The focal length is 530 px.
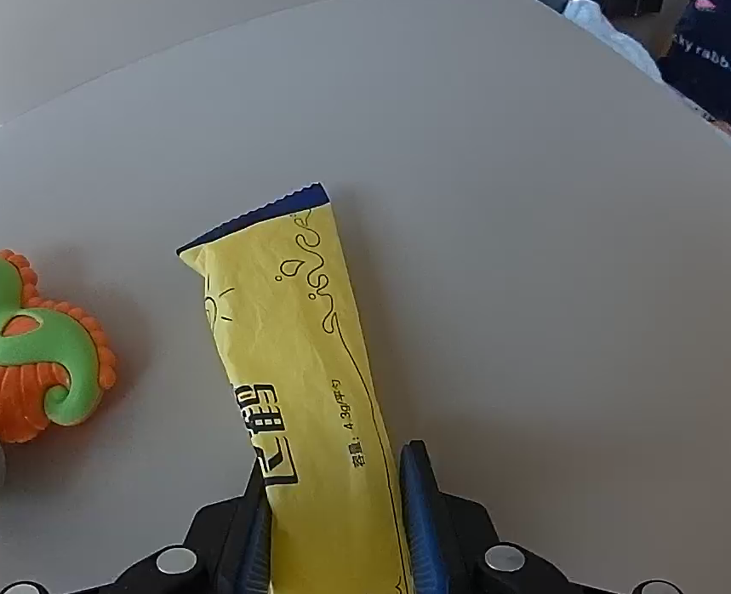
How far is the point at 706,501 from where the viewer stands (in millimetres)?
119

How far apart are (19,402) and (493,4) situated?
29.9 cm

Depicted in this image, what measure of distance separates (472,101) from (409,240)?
83 millimetres

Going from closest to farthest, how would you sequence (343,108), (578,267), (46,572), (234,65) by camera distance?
(46,572), (578,267), (343,108), (234,65)

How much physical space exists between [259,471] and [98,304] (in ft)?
0.282

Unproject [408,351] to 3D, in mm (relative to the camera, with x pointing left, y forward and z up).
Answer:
(-12, 146, -15)

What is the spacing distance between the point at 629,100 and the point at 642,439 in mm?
167

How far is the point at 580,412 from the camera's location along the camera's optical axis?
13.6 centimetres

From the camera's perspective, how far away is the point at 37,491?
0.397ft

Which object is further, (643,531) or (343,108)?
(343,108)

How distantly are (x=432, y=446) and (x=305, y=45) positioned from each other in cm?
19.9

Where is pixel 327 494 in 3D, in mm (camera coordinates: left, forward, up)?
(8, 107, -42)

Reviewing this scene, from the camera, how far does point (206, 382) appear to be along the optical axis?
141 millimetres

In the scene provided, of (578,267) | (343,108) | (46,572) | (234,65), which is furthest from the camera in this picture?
(234,65)

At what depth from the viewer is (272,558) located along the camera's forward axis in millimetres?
99

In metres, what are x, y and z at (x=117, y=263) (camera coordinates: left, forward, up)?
(0.084, 0.164, 0.012)

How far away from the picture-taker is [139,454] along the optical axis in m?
0.129

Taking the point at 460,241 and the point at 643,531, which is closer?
the point at 643,531

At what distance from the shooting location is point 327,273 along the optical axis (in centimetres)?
13.8

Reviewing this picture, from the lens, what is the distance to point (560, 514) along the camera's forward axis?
4.75 inches

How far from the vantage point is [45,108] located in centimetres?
22.0
